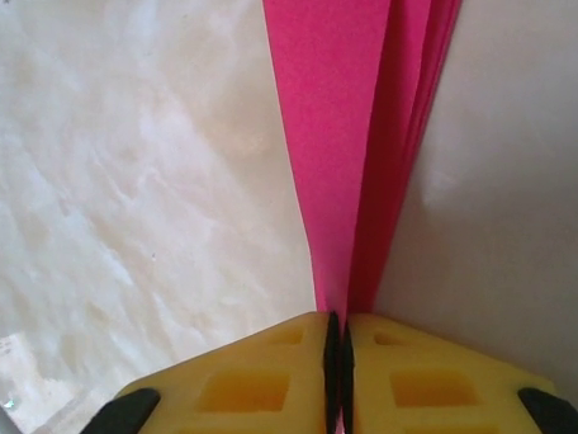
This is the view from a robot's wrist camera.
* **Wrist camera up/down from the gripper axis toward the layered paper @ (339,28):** Up
